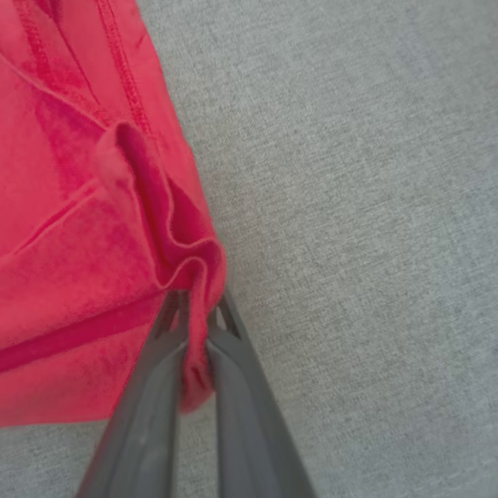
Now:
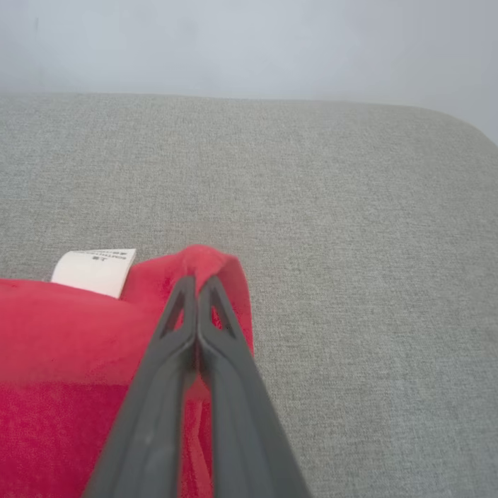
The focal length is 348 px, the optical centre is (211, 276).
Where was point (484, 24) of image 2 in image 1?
out of view
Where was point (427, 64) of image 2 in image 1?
out of view
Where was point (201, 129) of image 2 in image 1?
out of view
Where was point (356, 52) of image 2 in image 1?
out of view
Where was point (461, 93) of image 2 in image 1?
out of view
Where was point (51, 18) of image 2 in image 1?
out of view
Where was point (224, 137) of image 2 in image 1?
out of view
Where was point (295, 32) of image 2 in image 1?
out of view
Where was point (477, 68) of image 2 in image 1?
out of view
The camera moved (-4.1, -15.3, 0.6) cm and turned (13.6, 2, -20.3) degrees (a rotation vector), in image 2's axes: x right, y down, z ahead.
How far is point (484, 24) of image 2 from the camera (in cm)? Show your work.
Same point in image 1: out of view, so can't triangulate
Depth ≈ 39.9 cm
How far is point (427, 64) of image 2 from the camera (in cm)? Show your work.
Same point in image 1: out of view, so can't triangulate
Depth ≈ 43.8 cm
